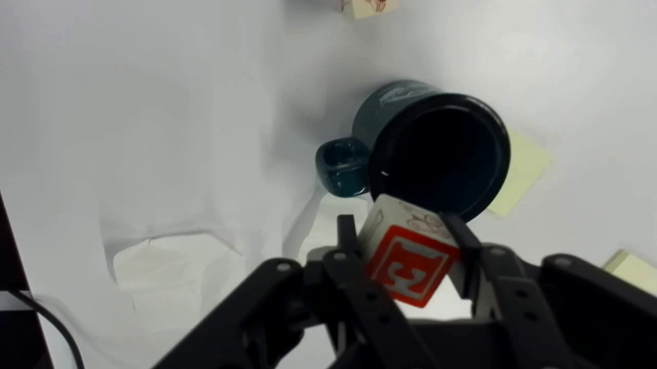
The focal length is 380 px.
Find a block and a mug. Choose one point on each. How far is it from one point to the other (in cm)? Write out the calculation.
Block: pixel (407, 244), depth ≈ 14.1 cm
Mug: pixel (425, 151), depth ≈ 30.8 cm
Difference across the image ≈ 7.0 cm
Depth difference = 30.8 - 14.1 = 16.7 cm
Straight-line distance = √(difference across the image² + depth difference²) = √(7.0² + 16.7²) = 18.1 cm
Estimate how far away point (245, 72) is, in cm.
30.6
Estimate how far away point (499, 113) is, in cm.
35.0
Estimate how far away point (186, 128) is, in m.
0.32
